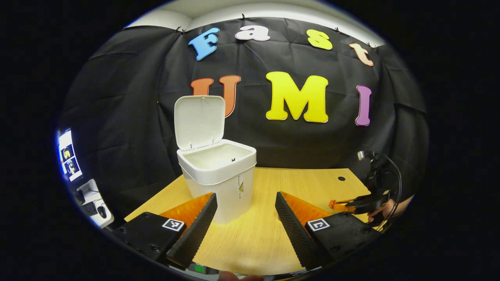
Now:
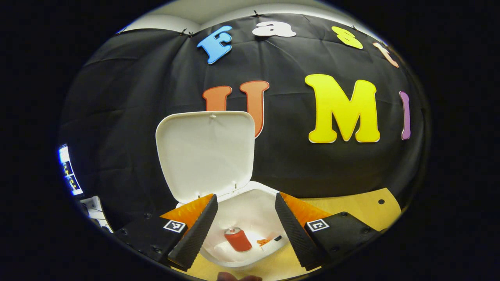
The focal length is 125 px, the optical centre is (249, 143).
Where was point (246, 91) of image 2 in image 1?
[223, 82]
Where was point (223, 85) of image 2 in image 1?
[207, 77]
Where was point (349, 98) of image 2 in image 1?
[299, 89]
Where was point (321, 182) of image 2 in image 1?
[278, 150]
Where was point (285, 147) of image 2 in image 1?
[249, 123]
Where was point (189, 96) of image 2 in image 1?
[179, 85]
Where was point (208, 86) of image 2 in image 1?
[195, 77]
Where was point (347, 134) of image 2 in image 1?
[296, 114]
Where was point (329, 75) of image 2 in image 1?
[286, 72]
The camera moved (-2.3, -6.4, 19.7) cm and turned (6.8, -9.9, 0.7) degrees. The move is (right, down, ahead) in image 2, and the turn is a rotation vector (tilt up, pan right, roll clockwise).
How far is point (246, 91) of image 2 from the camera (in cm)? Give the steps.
Same point in image 1: (223, 82)
Lens distortion: too large to triangulate
Depth ≈ 46.6 cm
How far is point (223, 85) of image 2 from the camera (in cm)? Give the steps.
Same point in image 1: (207, 77)
Lens distortion: too large to triangulate
Depth ≈ 49.3 cm
